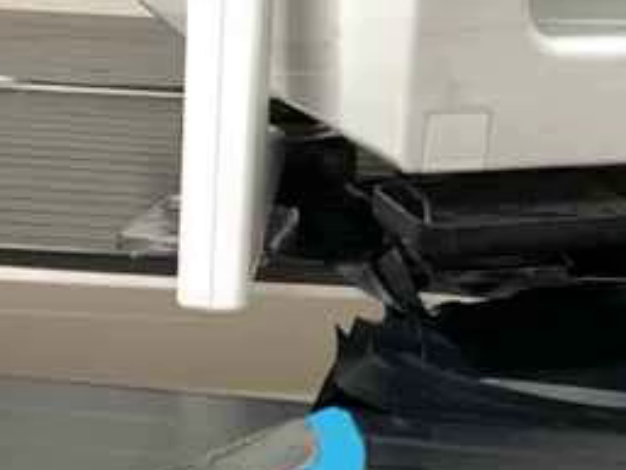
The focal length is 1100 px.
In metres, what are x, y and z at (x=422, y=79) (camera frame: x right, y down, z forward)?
(0.028, -0.040, 0.284)

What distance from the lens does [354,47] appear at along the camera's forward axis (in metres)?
0.31

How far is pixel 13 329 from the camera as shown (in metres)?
0.36

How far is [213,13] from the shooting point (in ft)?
0.97

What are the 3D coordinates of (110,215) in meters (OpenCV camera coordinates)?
(-0.075, -0.007, 0.408)

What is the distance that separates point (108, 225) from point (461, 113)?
15.7cm

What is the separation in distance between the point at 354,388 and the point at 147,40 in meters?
0.56

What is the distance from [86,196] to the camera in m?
0.43

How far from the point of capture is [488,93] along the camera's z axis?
0.950ft

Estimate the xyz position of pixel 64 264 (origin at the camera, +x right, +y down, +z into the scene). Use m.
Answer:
(-0.082, 0.010, 0.367)

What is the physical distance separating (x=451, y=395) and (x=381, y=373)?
0.02 meters

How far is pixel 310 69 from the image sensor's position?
13.28 inches

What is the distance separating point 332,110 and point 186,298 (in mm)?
74

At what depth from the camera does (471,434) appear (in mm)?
248

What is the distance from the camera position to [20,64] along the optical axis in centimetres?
68.2

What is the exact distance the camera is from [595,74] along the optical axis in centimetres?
29.7

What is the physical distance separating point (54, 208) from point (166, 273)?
0.07 metres
